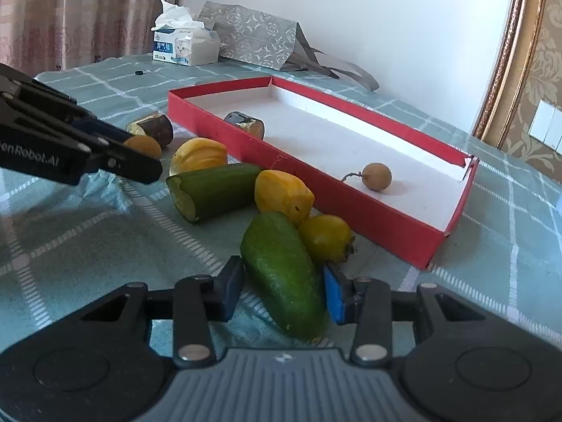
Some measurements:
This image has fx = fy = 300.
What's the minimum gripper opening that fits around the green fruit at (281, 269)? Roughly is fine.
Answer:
3cm
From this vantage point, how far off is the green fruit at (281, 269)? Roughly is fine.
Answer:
13cm
